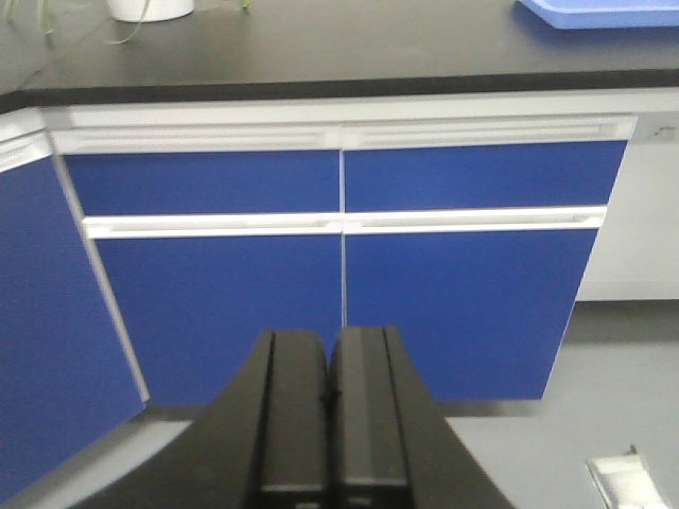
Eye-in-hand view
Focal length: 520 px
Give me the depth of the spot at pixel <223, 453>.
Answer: 74mm.
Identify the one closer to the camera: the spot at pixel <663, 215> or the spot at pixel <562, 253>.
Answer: The spot at pixel <562, 253>.
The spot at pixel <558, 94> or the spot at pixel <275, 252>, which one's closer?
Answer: The spot at pixel <558, 94>.
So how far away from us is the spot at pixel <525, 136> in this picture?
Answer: 693mm.
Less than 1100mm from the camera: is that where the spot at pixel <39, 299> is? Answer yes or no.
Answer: Yes.
